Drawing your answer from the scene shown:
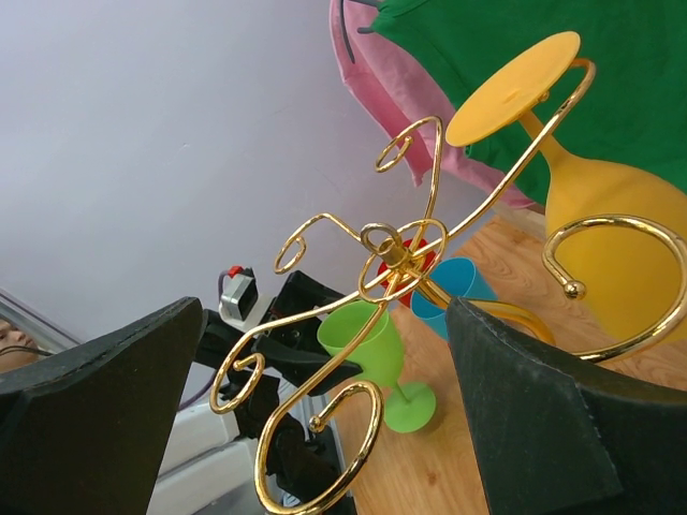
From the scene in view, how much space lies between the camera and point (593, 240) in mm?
221

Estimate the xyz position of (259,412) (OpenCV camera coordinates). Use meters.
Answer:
(-0.102, 0.199, 0.524)

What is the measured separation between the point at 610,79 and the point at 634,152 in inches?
3.72

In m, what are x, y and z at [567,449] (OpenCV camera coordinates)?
(0.040, 0.034, 0.073)

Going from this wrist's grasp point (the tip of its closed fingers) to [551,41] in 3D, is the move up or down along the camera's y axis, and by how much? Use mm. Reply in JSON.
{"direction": "up", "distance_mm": 127}

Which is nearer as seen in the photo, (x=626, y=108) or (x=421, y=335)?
(x=626, y=108)

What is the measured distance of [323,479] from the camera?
0.572 m

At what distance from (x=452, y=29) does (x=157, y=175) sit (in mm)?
534

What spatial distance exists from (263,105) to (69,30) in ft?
1.012

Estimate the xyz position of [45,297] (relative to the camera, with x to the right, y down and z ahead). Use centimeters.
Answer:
(-54.8, 8.0, 76.8)

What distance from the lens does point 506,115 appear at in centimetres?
19.5

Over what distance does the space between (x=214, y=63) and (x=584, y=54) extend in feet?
1.759

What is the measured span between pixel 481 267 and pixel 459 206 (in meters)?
0.173

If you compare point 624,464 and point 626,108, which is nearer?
point 624,464

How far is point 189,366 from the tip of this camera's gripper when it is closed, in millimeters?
49

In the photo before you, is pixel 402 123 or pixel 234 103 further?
pixel 234 103

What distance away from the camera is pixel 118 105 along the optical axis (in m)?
0.680

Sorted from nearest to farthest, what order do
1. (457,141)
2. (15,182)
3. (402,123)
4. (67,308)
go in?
(457,141) → (402,123) → (15,182) → (67,308)

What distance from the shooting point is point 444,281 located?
49.5cm

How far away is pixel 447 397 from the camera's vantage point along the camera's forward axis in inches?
22.29

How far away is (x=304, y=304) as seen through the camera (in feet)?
1.692

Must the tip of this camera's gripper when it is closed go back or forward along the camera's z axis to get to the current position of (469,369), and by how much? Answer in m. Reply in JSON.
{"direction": "back", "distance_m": 0.023}

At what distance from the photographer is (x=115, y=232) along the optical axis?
749 mm

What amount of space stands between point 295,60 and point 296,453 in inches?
23.92

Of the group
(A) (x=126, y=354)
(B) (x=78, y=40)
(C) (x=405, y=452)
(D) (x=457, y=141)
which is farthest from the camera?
(B) (x=78, y=40)

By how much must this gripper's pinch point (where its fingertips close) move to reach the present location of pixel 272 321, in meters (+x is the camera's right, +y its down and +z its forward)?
(-0.074, 0.059, 0.343)

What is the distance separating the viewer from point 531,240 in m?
0.661
